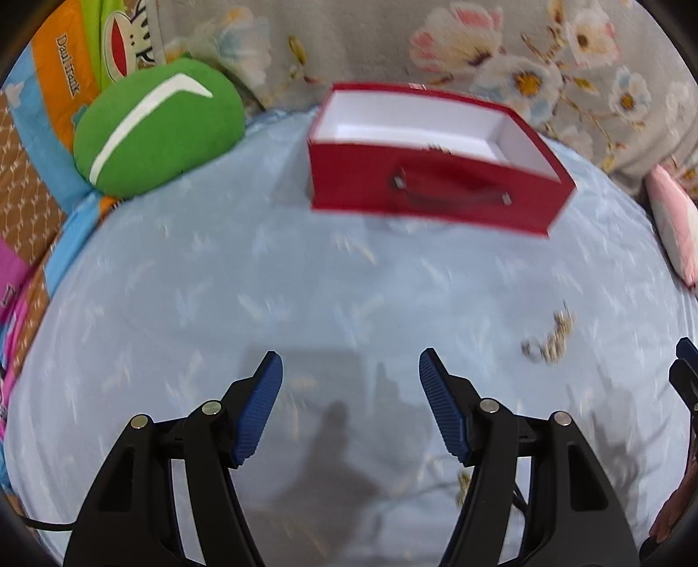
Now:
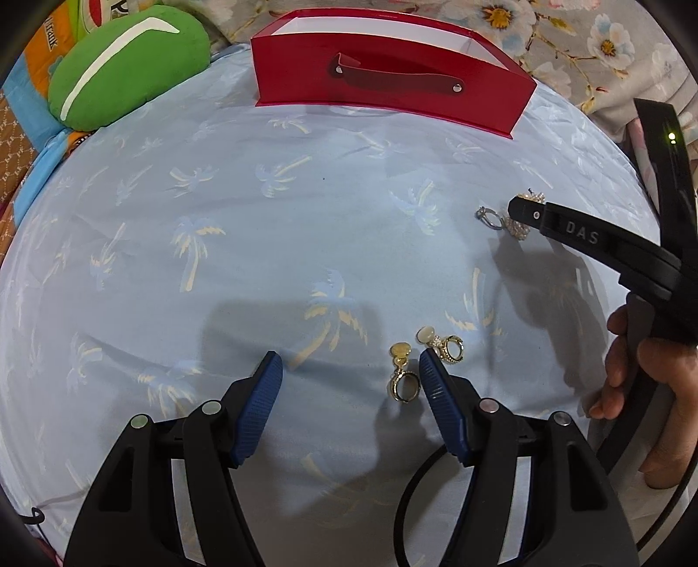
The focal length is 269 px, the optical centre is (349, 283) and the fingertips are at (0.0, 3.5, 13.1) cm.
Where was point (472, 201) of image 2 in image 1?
[519, 335]
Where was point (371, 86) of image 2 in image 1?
[429, 201]
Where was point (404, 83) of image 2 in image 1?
[461, 200]
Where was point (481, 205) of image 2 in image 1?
[526, 335]
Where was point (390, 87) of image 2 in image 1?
[447, 202]
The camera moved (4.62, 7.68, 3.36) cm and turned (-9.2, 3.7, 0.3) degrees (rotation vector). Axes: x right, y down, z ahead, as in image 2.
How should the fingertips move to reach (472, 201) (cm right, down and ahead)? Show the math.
In image 1: (519, 335)
Lens distortion: too large to triangulate
Depth by eye ≈ 18.9 cm
Right of the camera ≈ 9.7 cm
Down from the camera ≈ -6.5 cm
From the fingertips = (right, down, depth) - fingertips = (9.7, -6.5, 18.9) - (0.0, 3.5, 13.1) = (9.7, -10.0, 5.8) cm
Between the fingers? no
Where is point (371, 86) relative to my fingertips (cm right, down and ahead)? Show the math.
In image 1: (429, 201)
Lens distortion: too large to triangulate
Depth by eye ≈ 22.2 cm
Right of the camera ≈ 2.3 cm
Down from the camera ≈ -20.3 cm
From the fingertips = (right, down, depth) - fingertips = (2.3, -20.3, 22.2) - (0.0, 3.5, 13.1) = (2.3, -23.8, 9.1) cm
Between the fingers? no
